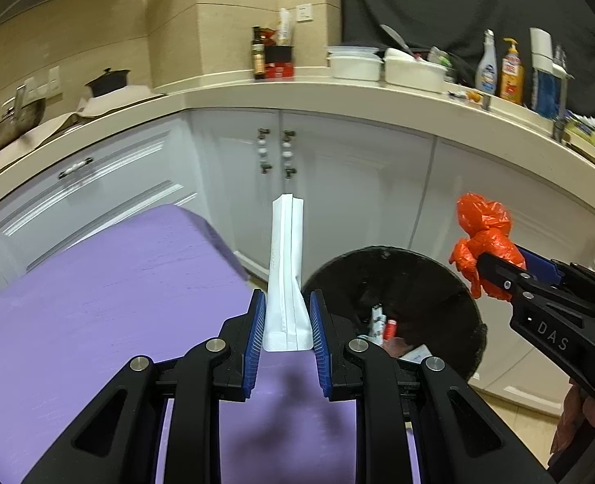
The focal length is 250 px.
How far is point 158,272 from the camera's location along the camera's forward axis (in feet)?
0.885

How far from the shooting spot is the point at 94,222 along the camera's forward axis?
0.583m

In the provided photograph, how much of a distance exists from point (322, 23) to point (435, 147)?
875mm

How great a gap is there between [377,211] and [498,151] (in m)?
0.284

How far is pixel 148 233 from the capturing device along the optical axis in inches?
13.10

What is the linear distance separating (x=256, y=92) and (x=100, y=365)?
22.68 inches

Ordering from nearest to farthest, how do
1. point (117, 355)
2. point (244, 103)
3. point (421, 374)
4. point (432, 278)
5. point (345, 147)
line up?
point (421, 374)
point (117, 355)
point (432, 278)
point (345, 147)
point (244, 103)

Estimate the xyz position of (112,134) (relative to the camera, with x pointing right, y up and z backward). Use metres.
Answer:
(-0.528, 0.306, -0.529)

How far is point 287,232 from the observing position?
13.6cm

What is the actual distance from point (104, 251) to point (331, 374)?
0.377 m

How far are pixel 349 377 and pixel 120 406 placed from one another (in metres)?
0.069

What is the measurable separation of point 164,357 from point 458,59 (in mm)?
1086

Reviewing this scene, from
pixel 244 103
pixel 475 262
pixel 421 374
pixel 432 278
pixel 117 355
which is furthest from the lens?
pixel 244 103

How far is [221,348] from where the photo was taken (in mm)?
74

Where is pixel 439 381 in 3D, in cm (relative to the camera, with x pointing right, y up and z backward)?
(4.2, -4.1, -5.7)

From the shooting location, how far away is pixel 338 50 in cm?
61.5

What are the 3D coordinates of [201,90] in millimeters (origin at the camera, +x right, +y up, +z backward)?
(-277, 440, -600)

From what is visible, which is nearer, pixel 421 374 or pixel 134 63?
pixel 421 374

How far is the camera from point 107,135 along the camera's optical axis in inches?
20.18

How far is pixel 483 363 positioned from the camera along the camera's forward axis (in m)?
0.494

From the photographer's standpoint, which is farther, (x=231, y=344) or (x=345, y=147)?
(x=345, y=147)

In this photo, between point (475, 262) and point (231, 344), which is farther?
point (475, 262)

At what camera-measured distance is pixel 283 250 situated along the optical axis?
0.422 feet
